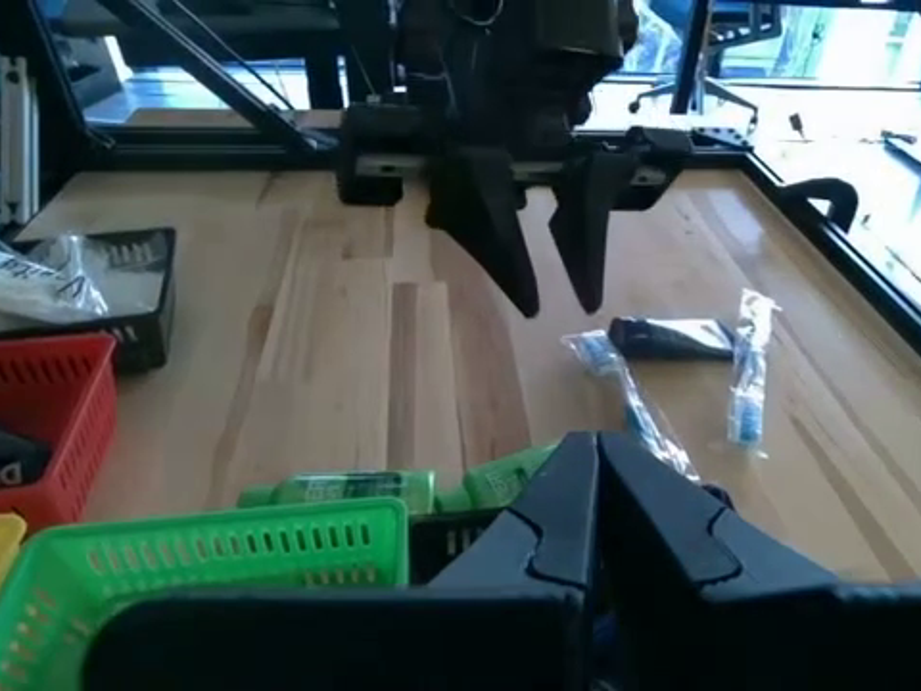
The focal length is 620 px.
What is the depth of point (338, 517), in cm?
27.5
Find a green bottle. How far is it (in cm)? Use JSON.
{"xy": [332, 480], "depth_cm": 31.9}
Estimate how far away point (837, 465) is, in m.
0.385
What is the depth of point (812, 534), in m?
0.343
